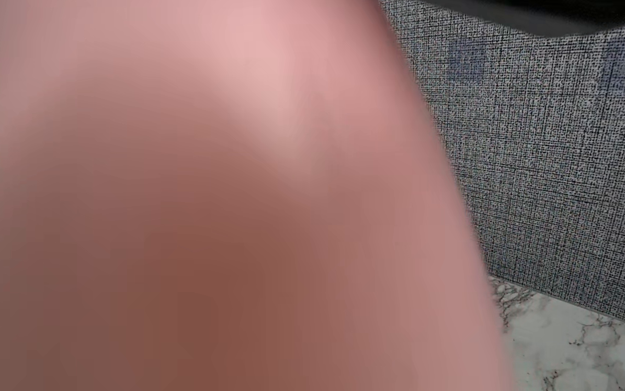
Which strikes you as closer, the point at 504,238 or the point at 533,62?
the point at 533,62

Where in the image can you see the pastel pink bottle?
(189,216)

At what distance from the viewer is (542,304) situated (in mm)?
541

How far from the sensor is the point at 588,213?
54.7cm

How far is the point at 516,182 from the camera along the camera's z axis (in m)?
0.605

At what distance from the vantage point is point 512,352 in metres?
0.469

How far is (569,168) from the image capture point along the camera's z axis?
21.51 inches

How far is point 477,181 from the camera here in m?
0.652

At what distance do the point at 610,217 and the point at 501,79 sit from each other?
262 millimetres

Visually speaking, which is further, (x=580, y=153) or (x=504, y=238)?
(x=504, y=238)

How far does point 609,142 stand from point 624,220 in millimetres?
115

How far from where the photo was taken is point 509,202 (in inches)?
24.54

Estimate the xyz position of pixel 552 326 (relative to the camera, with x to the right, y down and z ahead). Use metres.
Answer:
(0.353, 0.181, 0.500)

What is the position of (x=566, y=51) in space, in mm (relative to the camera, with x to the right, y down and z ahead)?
(371, -197, 510)

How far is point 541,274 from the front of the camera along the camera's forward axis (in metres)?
0.621

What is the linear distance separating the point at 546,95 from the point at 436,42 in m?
0.200

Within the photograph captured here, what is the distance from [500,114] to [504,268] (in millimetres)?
276
